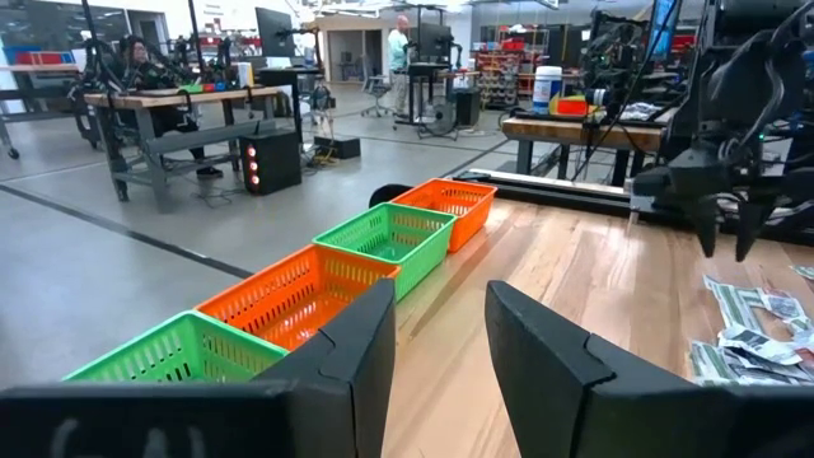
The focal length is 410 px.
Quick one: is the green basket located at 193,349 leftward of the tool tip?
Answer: Yes
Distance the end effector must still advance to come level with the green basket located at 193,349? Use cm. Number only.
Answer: 17.5
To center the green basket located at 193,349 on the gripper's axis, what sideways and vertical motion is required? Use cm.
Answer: 18.1 left, then 14.1 down
